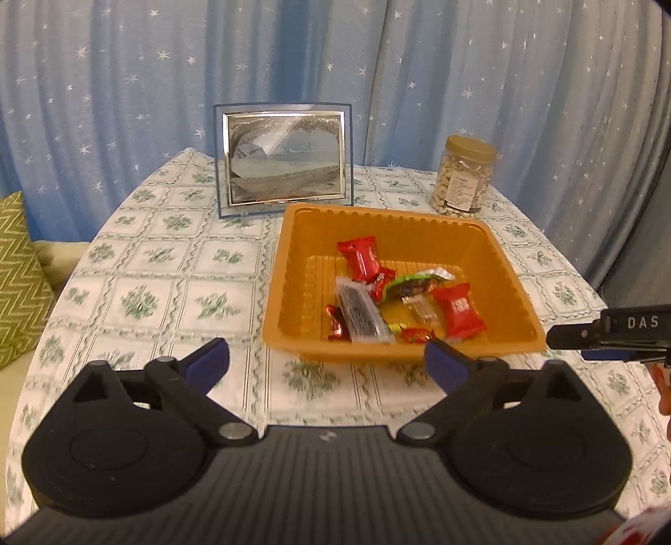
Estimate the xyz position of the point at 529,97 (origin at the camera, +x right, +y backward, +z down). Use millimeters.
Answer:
(587, -670, -488)

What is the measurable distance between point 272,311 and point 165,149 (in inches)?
24.65

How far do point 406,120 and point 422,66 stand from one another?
0.151 metres

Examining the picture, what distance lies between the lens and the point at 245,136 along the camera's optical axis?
1.381ft

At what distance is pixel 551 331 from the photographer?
182 millimetres

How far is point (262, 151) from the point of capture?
0.436 metres

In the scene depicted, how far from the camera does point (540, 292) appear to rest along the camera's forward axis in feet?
1.282

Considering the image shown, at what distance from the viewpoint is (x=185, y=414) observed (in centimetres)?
6.4

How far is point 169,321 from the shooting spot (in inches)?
11.96

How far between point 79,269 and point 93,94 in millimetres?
501

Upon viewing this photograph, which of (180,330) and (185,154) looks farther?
(185,154)

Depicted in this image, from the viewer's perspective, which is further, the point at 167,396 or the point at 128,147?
the point at 128,147

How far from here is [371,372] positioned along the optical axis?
28.6 cm

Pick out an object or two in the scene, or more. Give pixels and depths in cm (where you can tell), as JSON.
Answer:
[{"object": "orange plastic tray", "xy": [293, 272]}, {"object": "clear striped packet", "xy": [361, 312]}, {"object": "green zigzag cushion", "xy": [19, 276]}, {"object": "green-edged wrapper", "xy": [415, 281], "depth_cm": 34.6}, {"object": "floral cloth", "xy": [147, 272], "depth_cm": 35.2}]

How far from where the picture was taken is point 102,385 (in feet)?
0.236

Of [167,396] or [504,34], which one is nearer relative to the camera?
[167,396]

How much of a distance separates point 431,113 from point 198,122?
1.863 feet

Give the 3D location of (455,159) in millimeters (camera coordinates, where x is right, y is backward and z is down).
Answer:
(220, -485, -183)
